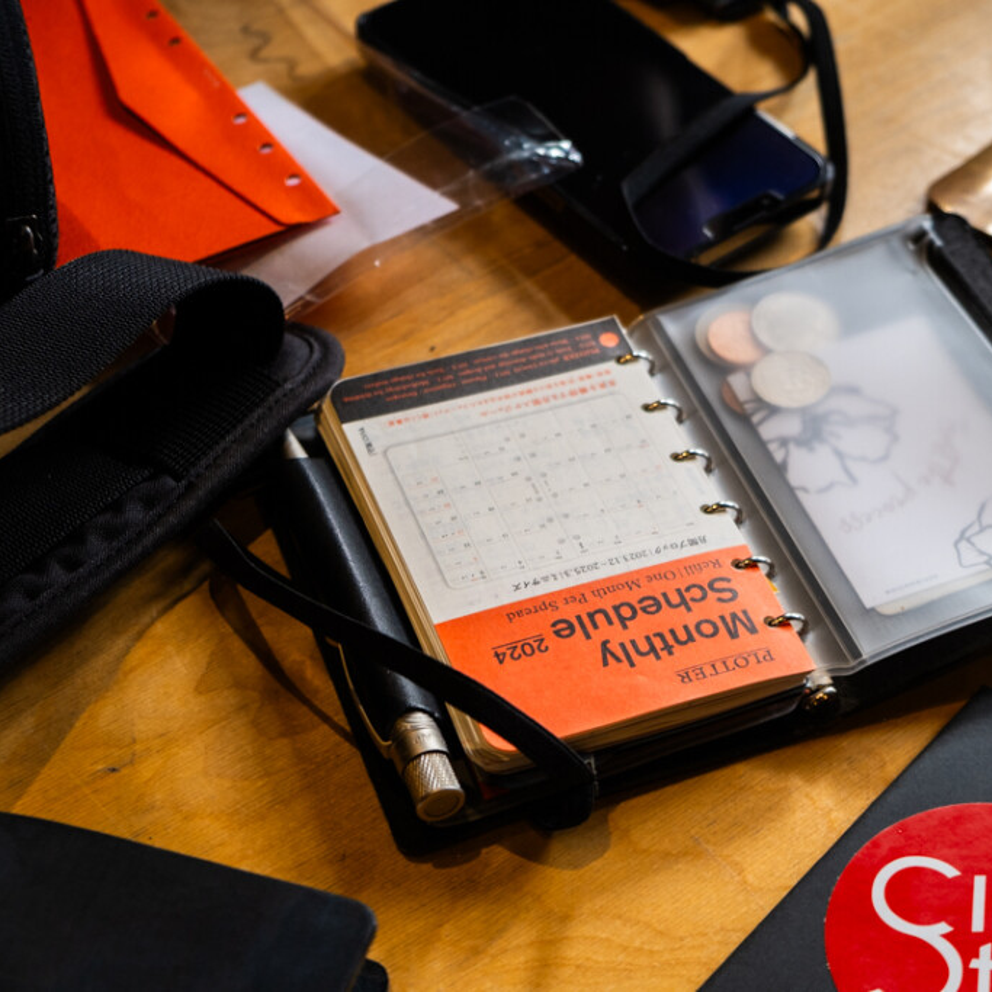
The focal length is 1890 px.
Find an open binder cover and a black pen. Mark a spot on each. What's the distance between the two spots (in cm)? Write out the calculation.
Open binder cover: at (742, 501), depth: about 47.4 cm
Black pen: at (375, 607), depth: about 44.1 cm
Gap in the image plane: about 9.0 cm
Depth gap = 47.4 - 44.1 = 3.3 cm
Total distance = sqrt(gap in the image plane^2 + depth gap^2) = sqrt(9.0^2 + 3.3^2) = 9.6 cm
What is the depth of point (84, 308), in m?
0.435
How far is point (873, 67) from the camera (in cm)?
63.2
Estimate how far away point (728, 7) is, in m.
0.643
